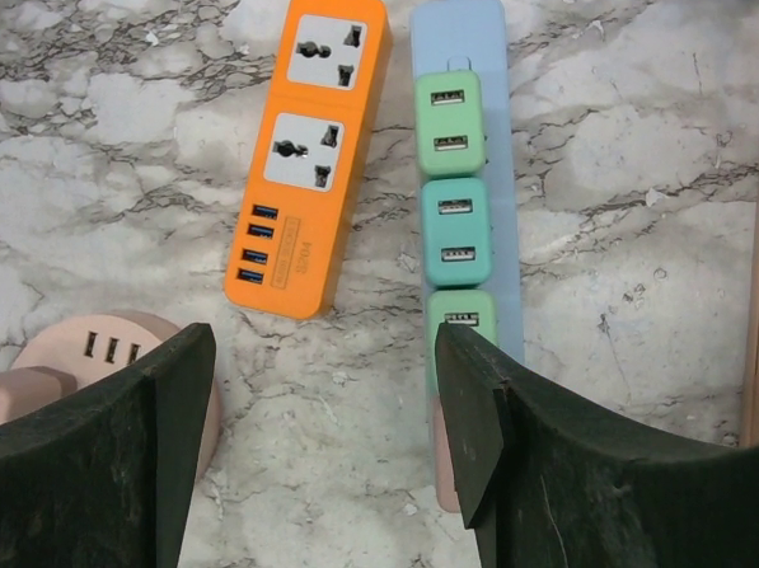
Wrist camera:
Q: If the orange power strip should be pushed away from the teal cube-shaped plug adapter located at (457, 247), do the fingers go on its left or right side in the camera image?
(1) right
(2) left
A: (1)
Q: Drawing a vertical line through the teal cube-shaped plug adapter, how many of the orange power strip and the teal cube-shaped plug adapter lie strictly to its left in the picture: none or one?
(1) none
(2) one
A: (2)
